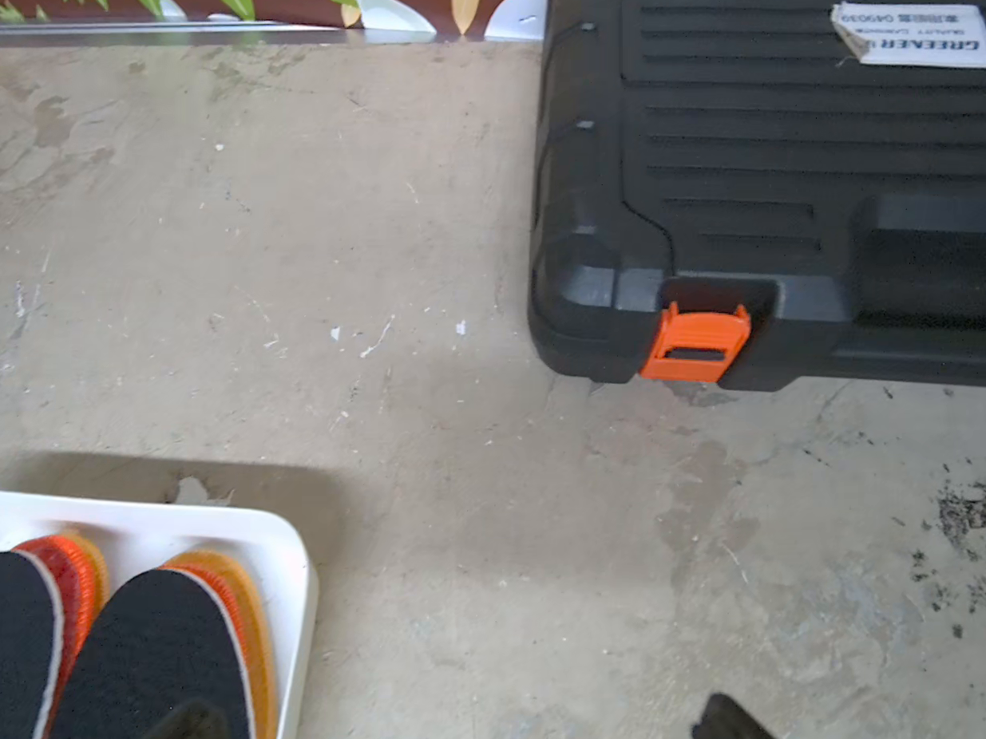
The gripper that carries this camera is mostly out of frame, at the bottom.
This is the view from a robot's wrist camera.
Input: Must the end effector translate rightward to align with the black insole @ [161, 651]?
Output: No.
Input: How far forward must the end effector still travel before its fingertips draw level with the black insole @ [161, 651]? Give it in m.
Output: 0.095 metres.
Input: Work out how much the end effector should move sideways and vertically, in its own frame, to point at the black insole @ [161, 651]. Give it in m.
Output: Left by 0.121 metres and down by 0.090 metres.
